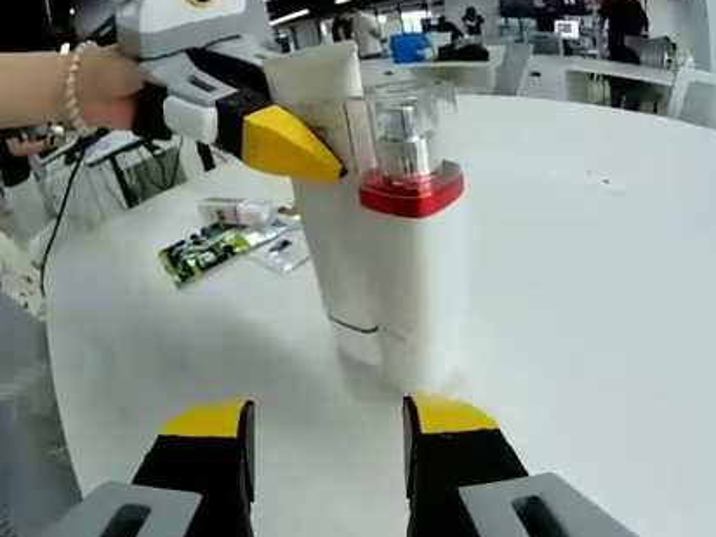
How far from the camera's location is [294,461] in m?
0.183

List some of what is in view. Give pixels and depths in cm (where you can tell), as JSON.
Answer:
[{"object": "white table", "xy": [682, 275]}, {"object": "white tube", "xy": [331, 197], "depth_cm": 17.6}, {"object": "pump bottle", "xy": [412, 247], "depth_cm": 14.6}]

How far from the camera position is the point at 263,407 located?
0.713 ft

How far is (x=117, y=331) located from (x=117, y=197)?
5.896 feet

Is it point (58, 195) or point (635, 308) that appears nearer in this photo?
point (635, 308)

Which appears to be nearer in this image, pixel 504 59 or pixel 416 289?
pixel 416 289

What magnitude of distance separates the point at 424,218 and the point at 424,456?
3.46 inches

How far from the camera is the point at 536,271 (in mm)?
285

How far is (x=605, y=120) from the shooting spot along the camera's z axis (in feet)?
2.130

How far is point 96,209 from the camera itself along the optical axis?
5.078ft

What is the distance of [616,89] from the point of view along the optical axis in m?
2.402

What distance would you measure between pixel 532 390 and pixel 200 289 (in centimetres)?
30.4

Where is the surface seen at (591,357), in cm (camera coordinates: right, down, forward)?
(15.4, 6.0, 20.2)

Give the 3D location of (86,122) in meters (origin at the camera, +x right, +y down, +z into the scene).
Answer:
(-0.192, -0.102, 0.194)

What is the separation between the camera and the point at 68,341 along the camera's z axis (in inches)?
11.53

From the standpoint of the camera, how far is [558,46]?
9.249 ft

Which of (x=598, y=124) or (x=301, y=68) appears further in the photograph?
(x=598, y=124)

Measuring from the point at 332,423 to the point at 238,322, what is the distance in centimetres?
13.2
